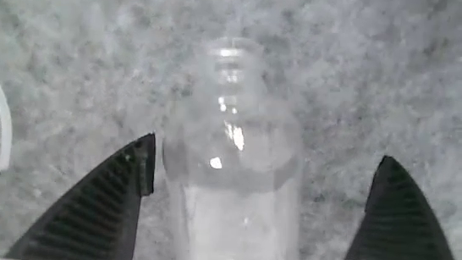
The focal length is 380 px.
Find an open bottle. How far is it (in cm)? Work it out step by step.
Position in the image: (233, 173)
Edges: (163, 163), (302, 163)
Apparent span = 302 - 163 = 139 px
Actual span ≈ 5.2 cm
Distance from the camera = focal length · actual span / apparent span = 380 · 5.2 / 139 = 14.2 cm
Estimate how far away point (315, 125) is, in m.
0.138
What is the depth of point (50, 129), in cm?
13.4
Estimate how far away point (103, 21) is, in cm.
12.0
